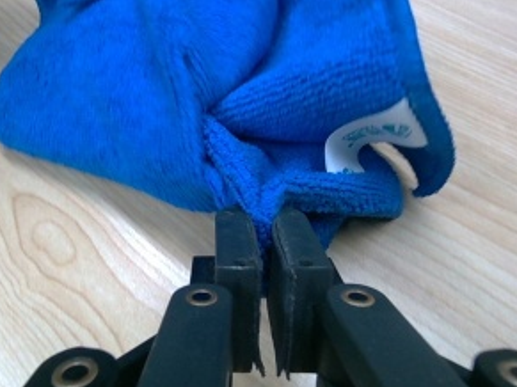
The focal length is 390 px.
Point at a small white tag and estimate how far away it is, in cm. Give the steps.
Location: (391, 126)
Opposite edges: (325, 162), (416, 121)
Size in the image = sqrt((416 - 325)^2 + (162 - 121)^2) = 100 px
True size ≈ 2.8 cm
Depth = focal length * true size / size in the image = 390 * 2.8 / 100 = 10.9 cm
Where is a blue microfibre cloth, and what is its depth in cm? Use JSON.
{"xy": [187, 96], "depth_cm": 11.3}
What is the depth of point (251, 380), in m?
0.12
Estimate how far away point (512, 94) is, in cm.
16.5
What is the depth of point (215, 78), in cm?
13.0
